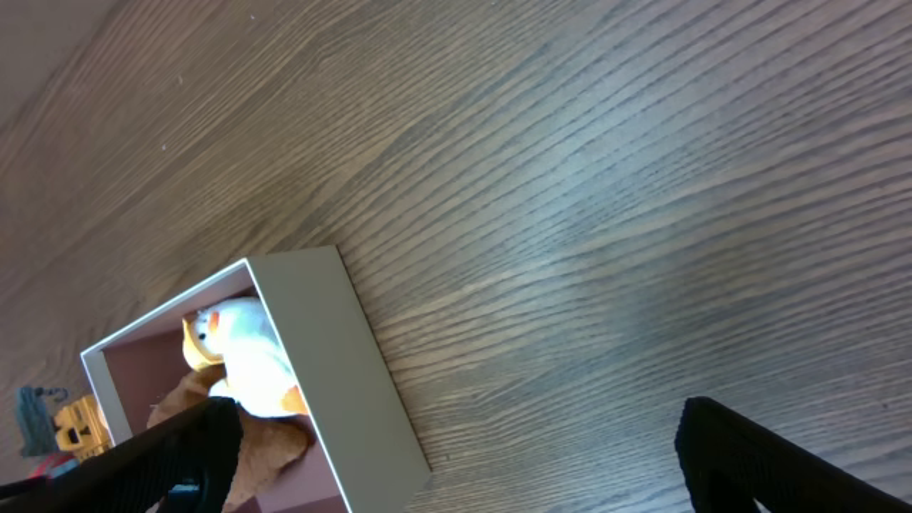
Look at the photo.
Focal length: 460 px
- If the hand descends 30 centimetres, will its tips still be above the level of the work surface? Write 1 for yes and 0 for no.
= 0
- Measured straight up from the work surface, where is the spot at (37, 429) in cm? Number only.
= 7.3
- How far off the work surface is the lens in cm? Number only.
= 30.1
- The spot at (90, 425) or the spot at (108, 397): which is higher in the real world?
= spot at (108, 397)
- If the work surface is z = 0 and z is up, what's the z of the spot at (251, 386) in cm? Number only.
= 6.9
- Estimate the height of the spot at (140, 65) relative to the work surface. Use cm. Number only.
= 0.0
